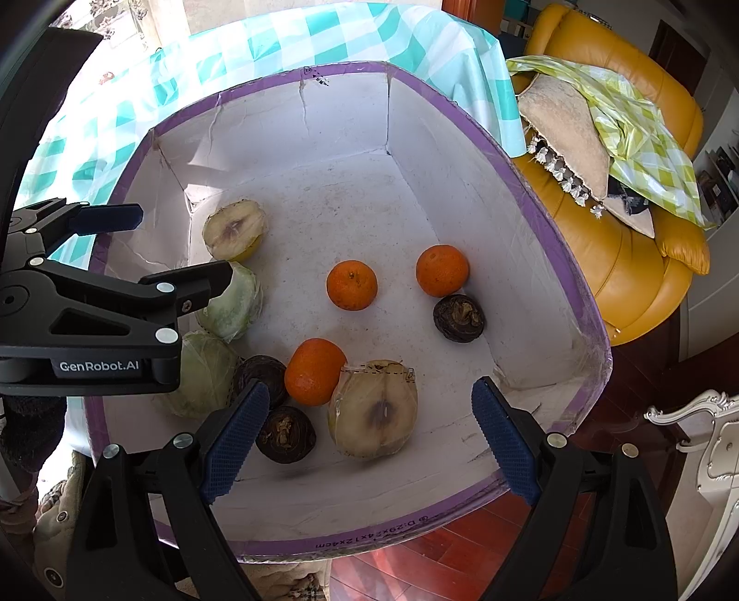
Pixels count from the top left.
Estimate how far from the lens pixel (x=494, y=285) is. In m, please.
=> ~0.183 m.
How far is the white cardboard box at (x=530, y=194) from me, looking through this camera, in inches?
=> ~4.9 in.
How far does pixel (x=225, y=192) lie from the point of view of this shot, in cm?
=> ~27.4 cm.
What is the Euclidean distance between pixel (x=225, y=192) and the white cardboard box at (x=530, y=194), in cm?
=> ~29.9 cm.
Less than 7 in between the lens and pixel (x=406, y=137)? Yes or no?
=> No.
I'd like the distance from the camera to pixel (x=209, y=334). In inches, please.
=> ~6.8 in.
